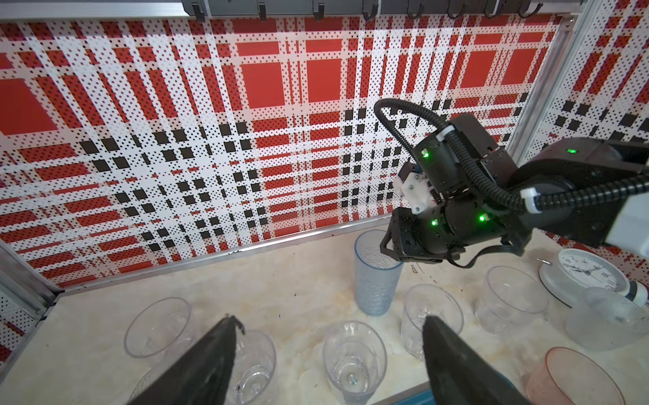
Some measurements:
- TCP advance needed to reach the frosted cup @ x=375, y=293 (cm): 21.3
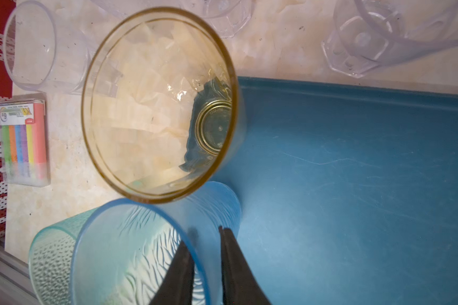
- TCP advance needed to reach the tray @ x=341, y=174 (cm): 8.7
